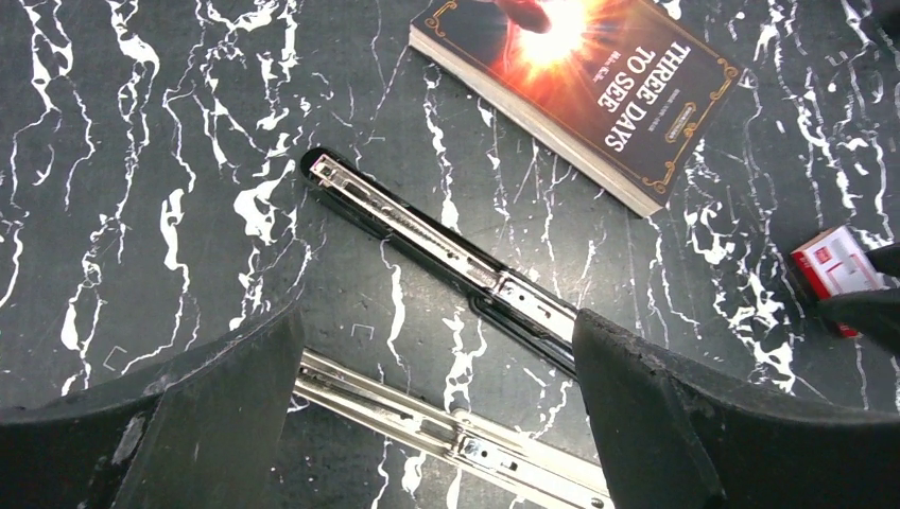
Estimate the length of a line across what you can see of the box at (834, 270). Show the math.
Physical span ≈ 4.3 cm
Edges: (812, 285), (864, 252)
Apparent span = √((864 - 812)² + (285 - 252)²) = 62 px
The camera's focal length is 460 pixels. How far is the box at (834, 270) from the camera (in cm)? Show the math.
Depth = focal length × physical span / apparent span = 460 × 4.3 / 62 = 31.9 cm
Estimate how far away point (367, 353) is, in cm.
28.9
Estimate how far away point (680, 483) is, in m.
0.080
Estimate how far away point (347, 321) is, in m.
0.291
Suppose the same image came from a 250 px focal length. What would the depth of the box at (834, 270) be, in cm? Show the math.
Depth = focal length × physical span / apparent span = 250 × 4.3 / 62 = 17.3 cm
